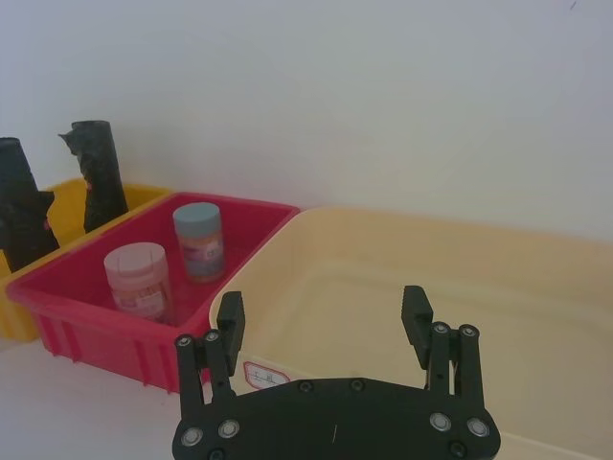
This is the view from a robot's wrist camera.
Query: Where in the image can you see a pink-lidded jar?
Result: (140, 279)
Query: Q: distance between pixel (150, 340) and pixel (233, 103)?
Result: approximately 28 cm
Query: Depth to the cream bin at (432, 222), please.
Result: approximately 40 cm
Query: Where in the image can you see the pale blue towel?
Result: not in the image
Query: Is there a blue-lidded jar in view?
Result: yes
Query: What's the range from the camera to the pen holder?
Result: pen holder not visible
